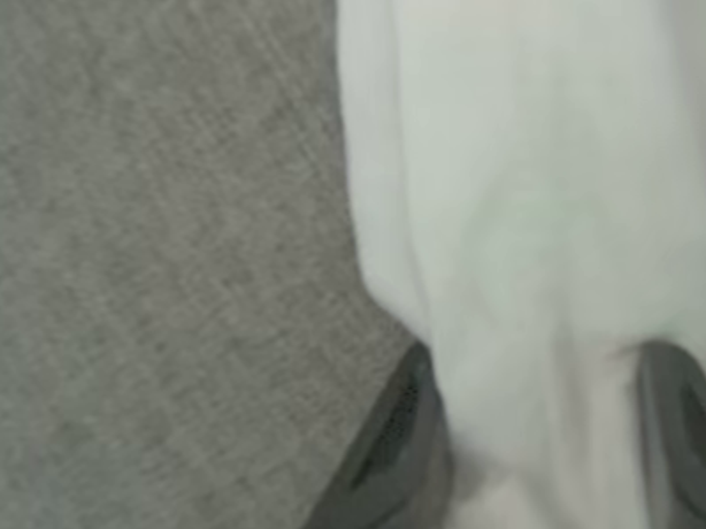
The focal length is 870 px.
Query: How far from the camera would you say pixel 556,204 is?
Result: 9.3 cm
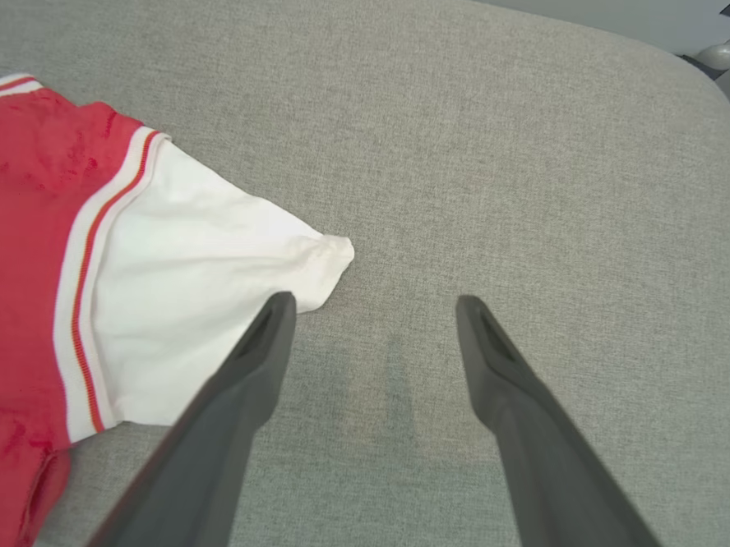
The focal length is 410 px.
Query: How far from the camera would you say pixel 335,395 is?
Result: 20.0 cm
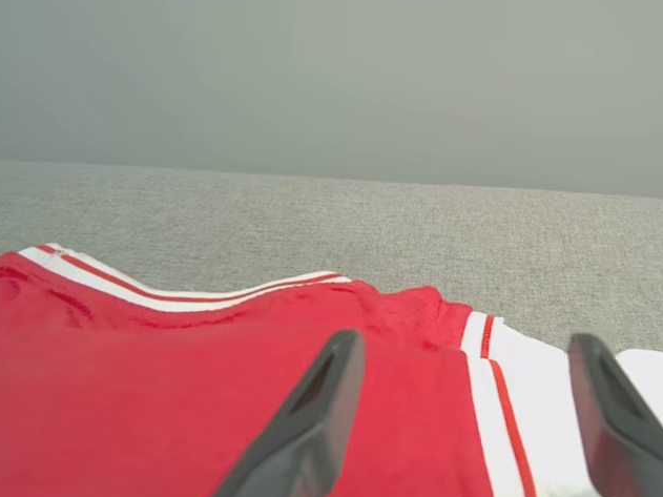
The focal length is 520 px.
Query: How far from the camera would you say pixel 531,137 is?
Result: 50.7 cm
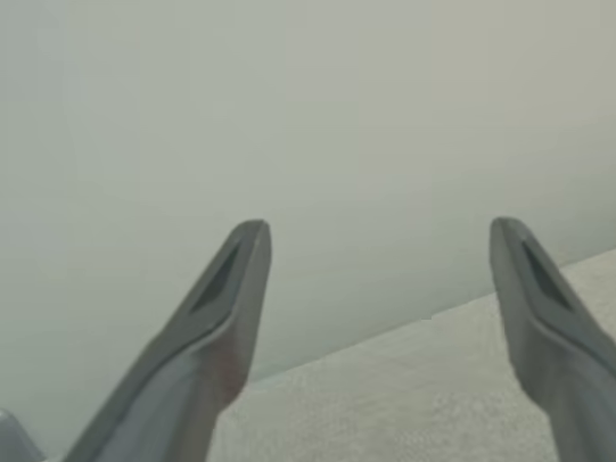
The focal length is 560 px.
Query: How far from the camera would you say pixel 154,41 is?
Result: 47.4 cm
